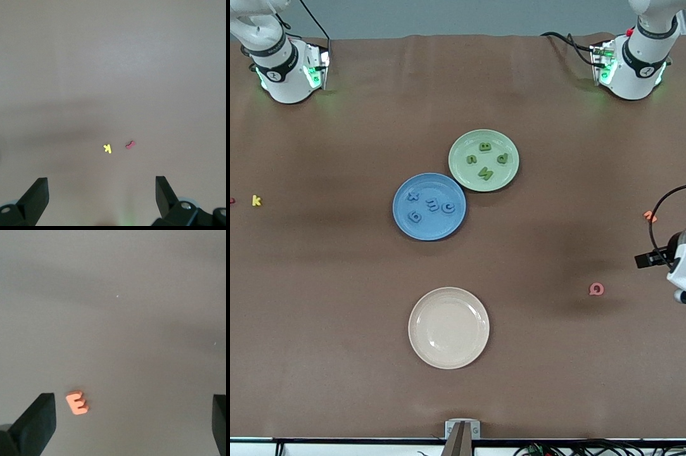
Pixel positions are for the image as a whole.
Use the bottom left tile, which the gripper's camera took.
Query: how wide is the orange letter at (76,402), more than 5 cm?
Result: No
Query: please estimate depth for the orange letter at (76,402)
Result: 36.1 cm
